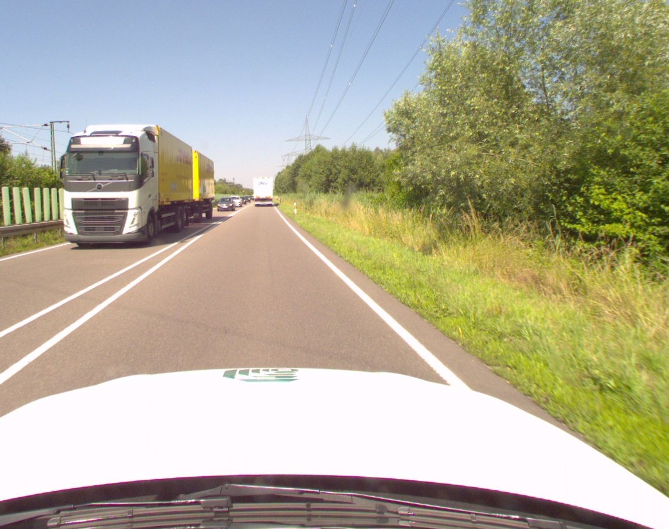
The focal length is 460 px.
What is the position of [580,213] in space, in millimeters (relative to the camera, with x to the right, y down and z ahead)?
(4489, -1019, 9610)

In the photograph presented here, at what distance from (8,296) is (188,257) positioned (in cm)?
486

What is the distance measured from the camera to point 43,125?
110 ft

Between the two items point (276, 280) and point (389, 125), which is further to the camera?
point (389, 125)

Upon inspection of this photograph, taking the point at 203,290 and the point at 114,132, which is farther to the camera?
the point at 114,132

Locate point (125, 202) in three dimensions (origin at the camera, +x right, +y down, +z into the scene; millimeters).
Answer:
(-6651, -1874, 13683)

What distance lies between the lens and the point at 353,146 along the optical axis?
152 feet

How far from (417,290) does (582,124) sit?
16.1ft

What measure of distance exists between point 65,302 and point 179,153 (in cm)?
1341

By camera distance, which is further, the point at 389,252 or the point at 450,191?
the point at 389,252

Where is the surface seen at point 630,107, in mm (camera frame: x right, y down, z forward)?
(5262, -2886, 9166)

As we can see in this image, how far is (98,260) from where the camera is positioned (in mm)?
10715

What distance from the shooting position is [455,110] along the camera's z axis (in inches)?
542

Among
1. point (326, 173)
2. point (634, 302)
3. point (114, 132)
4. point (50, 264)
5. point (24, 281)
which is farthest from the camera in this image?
point (326, 173)

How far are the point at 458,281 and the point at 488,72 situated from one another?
8.25 m

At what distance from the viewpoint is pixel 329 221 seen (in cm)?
2469

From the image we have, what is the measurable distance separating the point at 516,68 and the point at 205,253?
30.8 ft

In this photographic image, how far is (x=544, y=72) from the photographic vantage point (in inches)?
491

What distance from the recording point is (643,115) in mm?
8892

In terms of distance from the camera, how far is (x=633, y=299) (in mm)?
5855

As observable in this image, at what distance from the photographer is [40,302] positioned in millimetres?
6326

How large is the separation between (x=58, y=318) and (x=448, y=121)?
1180 cm

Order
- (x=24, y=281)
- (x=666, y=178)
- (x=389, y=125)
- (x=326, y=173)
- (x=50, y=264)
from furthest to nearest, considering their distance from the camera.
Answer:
(x=326, y=173)
(x=389, y=125)
(x=50, y=264)
(x=666, y=178)
(x=24, y=281)
